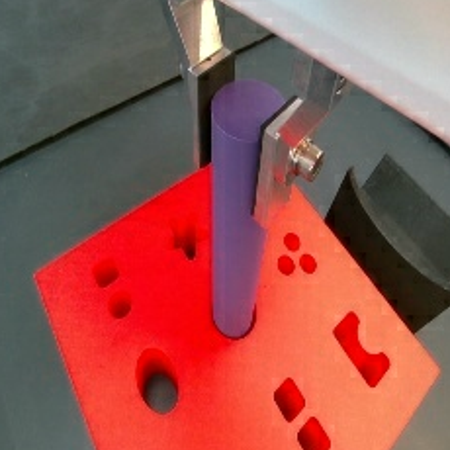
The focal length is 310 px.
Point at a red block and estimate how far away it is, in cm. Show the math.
Position in the image: (327, 378)
Edges: (95, 443), (364, 275)
Apparent size = √((364 - 95)² + (443 - 275)²) = 317 px
Physical size ≈ 22.8 cm
Depth = focal length × physical size / apparent size = 310 × 22.8 / 317 = 22.3 cm
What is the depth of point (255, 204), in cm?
13.2
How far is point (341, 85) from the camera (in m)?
0.099
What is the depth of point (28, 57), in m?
0.339
